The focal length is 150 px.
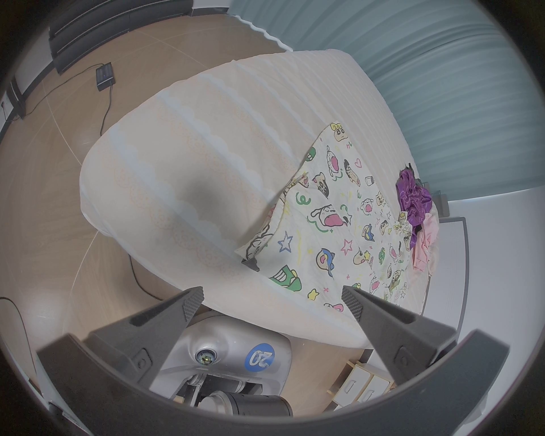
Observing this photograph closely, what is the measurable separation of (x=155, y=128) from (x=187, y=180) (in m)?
0.075

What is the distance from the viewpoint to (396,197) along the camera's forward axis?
1.446 ft

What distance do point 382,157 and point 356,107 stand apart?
196 millimetres

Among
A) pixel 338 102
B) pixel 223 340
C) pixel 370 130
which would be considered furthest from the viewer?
pixel 370 130

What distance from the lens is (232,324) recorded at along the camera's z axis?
0.321 metres

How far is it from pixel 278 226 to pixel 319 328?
19.8 centimetres

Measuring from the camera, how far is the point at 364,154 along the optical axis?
336 millimetres

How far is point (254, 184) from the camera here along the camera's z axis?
0.169 m

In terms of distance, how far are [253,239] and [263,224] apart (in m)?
0.029

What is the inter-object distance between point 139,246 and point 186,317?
0.311 feet

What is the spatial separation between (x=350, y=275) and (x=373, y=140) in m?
0.444

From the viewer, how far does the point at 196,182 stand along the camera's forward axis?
5.40 inches

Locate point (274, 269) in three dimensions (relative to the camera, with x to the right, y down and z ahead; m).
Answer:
(0.003, 0.054, 0.151)

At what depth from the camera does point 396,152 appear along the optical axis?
55.8 centimetres

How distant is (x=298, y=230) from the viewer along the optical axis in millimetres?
169

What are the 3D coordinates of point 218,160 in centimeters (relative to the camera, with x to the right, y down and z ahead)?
(-5.8, -6.3, 15.1)

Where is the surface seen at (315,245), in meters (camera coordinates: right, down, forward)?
(0.056, 0.034, 0.181)

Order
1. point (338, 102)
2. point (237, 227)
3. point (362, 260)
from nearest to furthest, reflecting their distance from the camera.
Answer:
point (237, 227), point (362, 260), point (338, 102)

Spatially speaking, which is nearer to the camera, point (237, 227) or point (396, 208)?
point (237, 227)

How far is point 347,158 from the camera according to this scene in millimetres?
284

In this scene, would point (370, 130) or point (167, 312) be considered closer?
point (167, 312)

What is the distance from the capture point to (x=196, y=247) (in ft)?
0.434

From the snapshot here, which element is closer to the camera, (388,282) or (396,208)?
(388,282)
